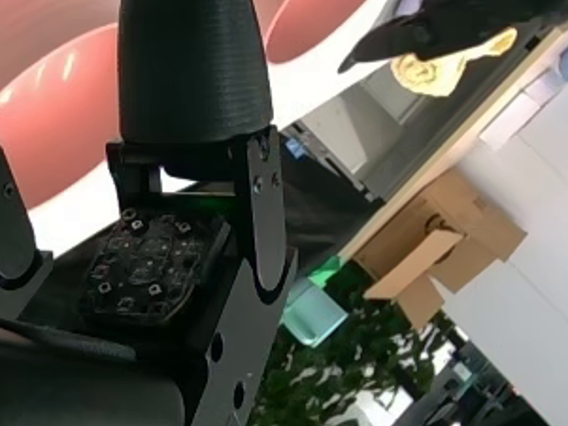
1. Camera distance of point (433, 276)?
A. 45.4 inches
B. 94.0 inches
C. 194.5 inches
B
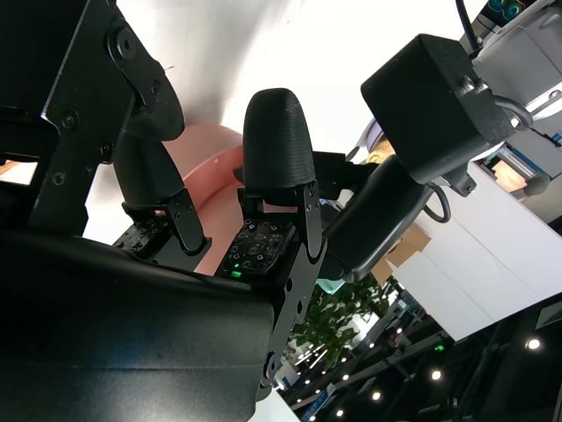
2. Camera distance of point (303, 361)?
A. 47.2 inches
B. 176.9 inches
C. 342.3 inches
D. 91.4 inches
B
